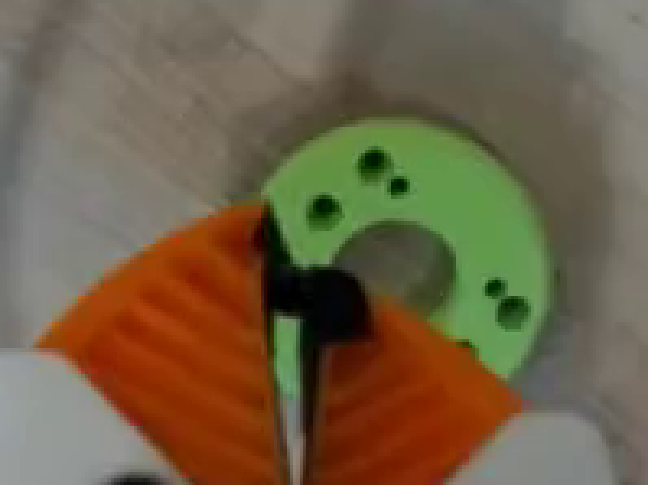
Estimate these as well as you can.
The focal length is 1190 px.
d(the surface at <604, 304>, the surface at <128, 340>) (centimetres): 21.3
closer to viewer the surface at <128, 340> vs the surface at <538, 8>: surface at <128, 340>
distance the surface at <213, 470> to the surface at <239, 11> (centimetres): 19.5
the surface at <604, 304> depth from viewpoint (centimetres): 35.7
